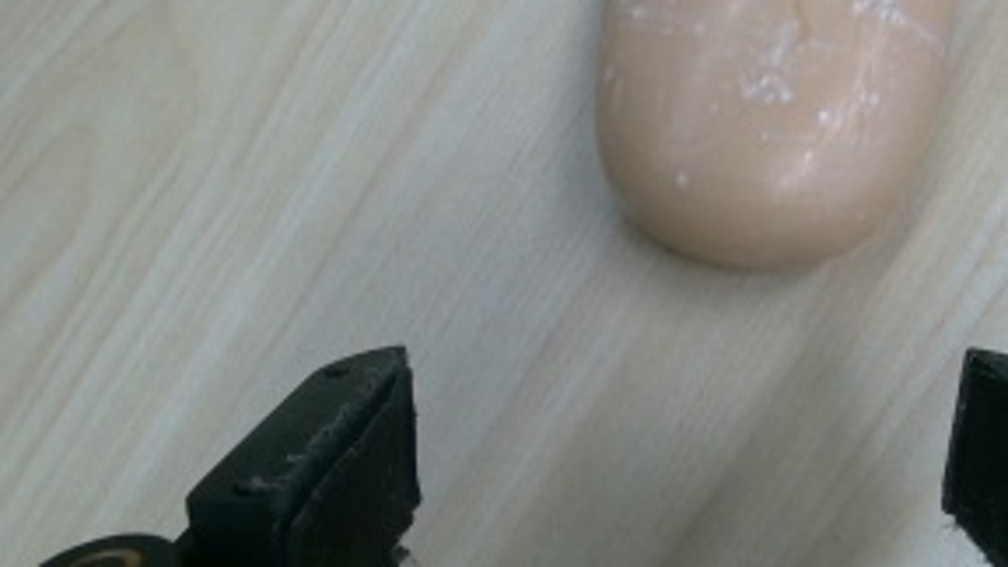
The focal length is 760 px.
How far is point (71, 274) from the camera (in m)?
0.152
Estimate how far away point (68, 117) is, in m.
0.157
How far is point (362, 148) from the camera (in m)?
0.150
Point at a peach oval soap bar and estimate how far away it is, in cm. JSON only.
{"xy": [778, 22], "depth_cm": 11.7}
